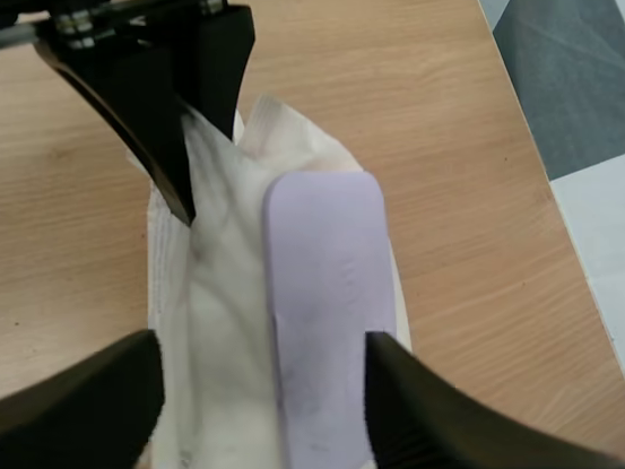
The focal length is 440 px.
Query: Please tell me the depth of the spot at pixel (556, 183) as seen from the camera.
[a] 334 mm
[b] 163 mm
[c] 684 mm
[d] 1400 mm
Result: a
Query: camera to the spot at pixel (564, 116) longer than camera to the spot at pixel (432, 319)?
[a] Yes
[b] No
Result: a
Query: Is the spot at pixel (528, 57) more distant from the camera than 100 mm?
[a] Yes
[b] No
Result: a
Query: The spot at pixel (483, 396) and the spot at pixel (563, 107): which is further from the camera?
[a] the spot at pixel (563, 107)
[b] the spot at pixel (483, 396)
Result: a
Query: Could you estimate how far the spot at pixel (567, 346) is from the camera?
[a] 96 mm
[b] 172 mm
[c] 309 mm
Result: c
